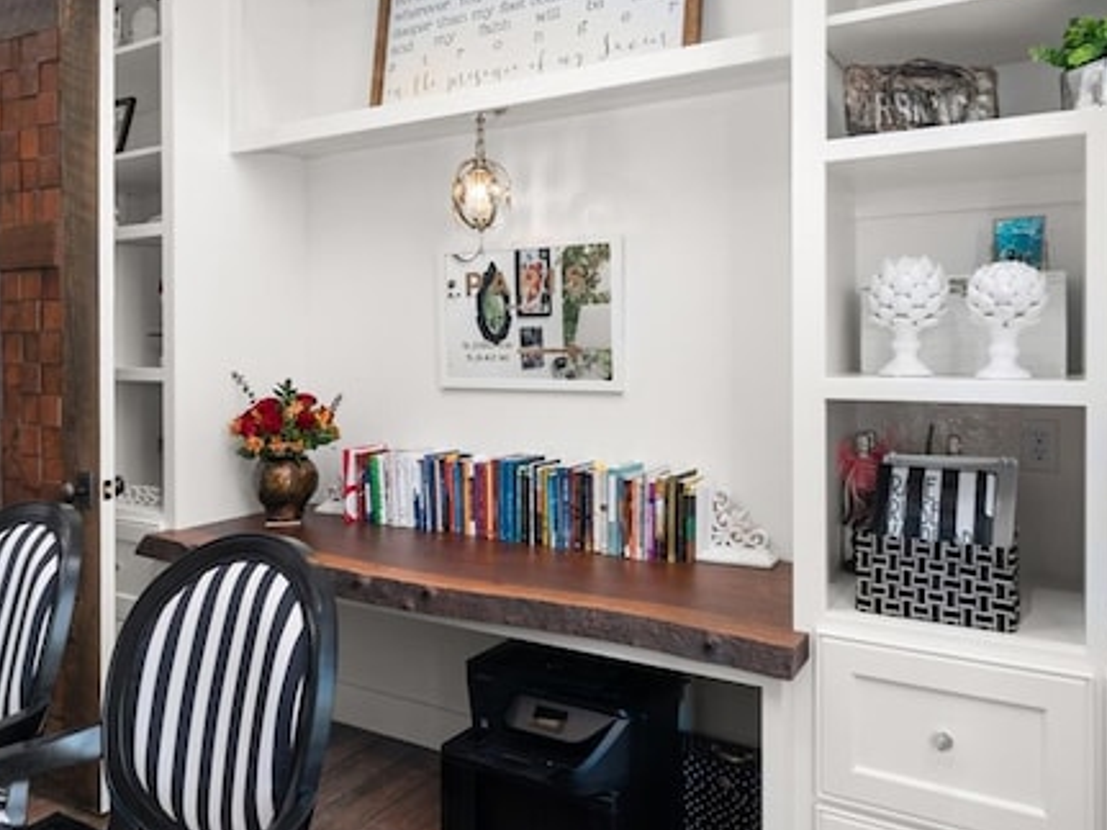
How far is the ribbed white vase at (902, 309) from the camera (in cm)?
172.7
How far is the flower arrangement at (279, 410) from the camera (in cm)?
271.3
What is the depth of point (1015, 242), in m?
1.842
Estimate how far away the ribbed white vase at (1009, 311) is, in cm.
163.4
